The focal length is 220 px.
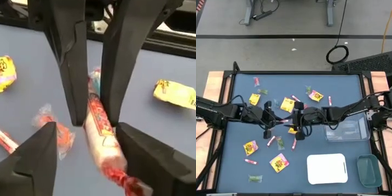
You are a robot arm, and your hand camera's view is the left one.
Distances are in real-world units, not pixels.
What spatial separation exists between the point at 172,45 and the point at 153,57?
70 mm

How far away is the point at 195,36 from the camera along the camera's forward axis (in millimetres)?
581

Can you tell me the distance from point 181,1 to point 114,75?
0.053 m

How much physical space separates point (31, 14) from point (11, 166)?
10.1cm

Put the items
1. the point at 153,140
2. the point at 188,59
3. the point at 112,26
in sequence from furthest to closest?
the point at 188,59, the point at 112,26, the point at 153,140

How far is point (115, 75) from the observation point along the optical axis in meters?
0.114

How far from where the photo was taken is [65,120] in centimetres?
30.6

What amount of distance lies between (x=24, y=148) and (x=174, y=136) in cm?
30.2

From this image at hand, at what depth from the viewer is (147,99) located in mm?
382

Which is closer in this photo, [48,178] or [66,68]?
[48,178]

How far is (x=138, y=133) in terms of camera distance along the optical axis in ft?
0.313

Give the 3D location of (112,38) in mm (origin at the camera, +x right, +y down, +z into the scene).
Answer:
(8, -33, 126)

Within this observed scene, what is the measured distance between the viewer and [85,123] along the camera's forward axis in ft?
0.362

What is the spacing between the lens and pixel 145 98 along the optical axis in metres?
0.382

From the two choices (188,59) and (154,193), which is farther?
(188,59)

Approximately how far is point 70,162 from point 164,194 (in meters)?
0.213

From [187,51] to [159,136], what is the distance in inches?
10.14

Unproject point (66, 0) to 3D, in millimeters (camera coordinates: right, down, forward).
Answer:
(-16, -48, 106)

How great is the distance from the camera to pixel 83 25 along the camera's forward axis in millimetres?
111

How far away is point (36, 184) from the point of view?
0.061m

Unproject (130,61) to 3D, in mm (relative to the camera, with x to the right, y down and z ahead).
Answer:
(16, -19, 116)

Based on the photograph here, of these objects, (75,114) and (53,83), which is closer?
(75,114)

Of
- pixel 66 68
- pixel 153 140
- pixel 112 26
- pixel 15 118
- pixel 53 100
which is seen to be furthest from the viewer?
pixel 53 100
